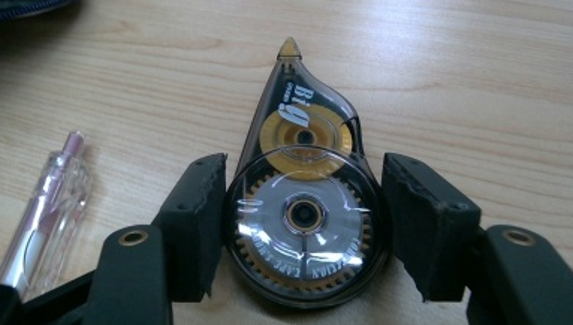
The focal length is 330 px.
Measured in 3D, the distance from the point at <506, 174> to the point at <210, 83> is 12.0 cm.
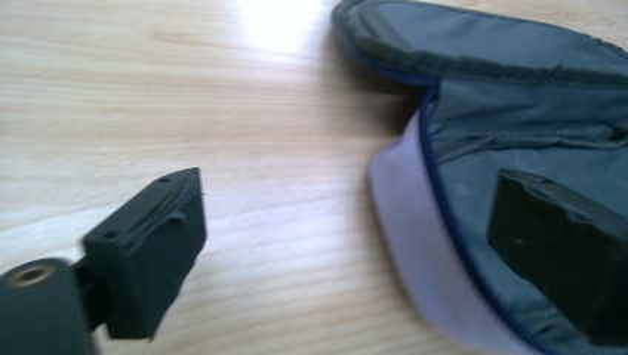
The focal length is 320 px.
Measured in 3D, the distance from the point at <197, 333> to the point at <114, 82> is 11.9 cm.
